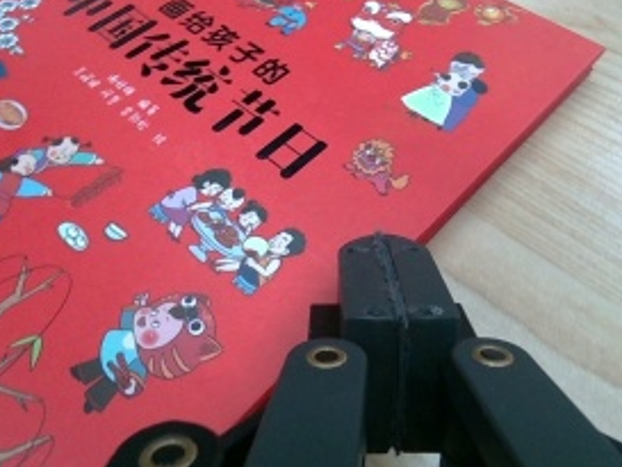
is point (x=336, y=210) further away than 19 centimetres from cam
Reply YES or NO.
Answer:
NO
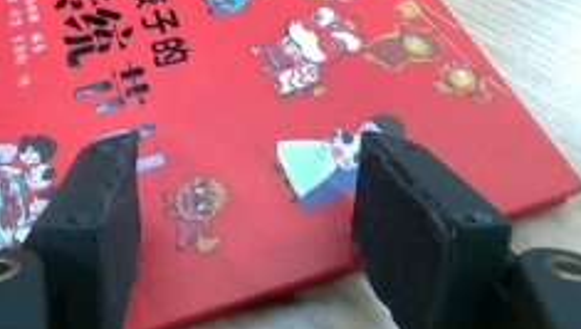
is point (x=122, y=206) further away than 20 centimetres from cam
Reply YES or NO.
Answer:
NO
